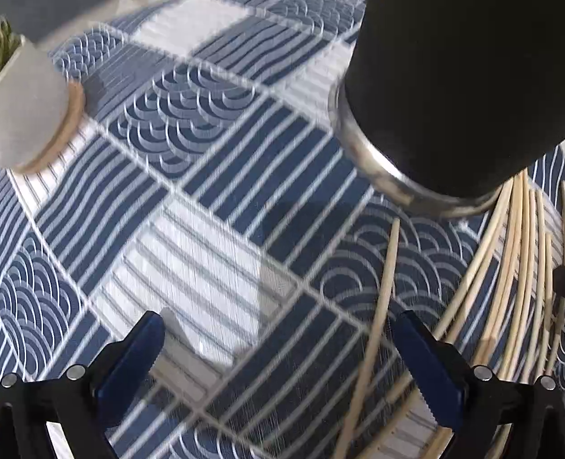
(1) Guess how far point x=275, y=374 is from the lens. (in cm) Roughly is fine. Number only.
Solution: 11
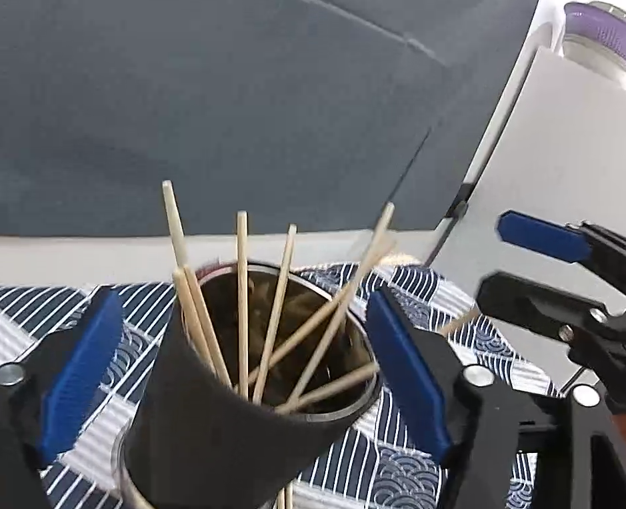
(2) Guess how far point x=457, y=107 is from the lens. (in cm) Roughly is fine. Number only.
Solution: 67
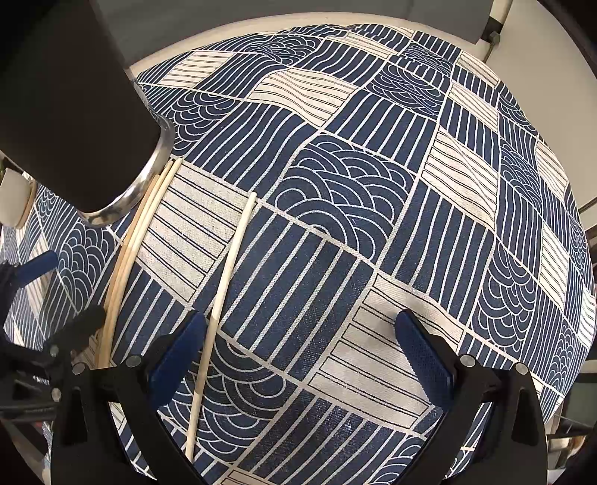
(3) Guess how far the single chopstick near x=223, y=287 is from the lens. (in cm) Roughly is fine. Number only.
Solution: 12
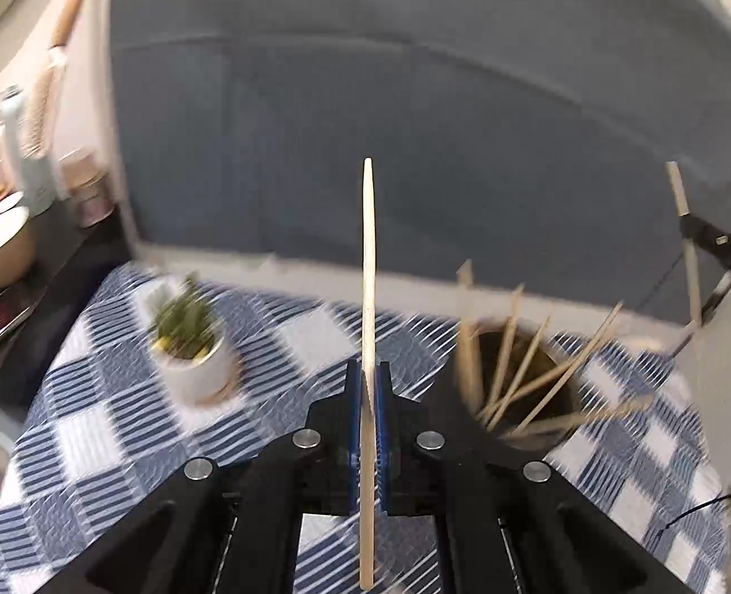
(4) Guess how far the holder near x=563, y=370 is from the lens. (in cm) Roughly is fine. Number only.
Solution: 23
